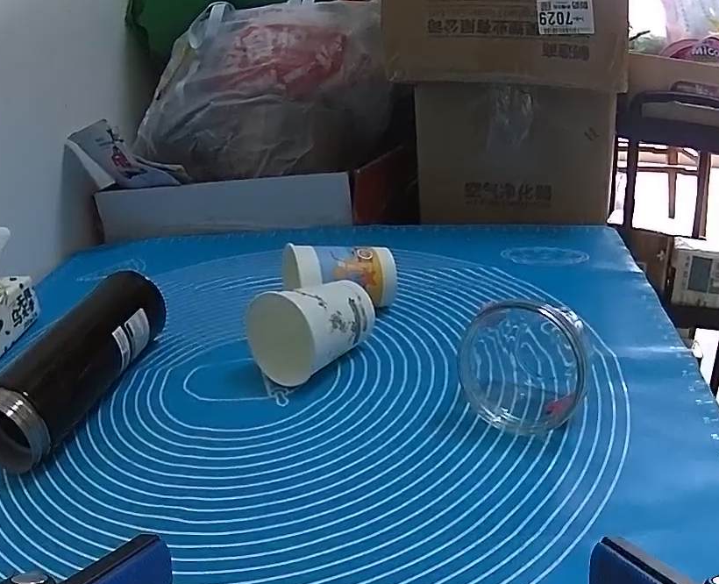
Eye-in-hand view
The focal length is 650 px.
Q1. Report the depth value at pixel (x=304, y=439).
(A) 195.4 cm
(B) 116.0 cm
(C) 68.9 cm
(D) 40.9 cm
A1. D

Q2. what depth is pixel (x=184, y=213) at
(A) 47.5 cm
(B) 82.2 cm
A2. B

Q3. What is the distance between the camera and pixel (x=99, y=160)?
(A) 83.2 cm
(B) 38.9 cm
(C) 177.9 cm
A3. A

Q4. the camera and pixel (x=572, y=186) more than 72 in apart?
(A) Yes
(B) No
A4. B

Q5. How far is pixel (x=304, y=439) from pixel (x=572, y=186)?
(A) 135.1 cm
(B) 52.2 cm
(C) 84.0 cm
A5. B

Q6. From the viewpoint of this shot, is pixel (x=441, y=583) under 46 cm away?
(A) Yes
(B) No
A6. A

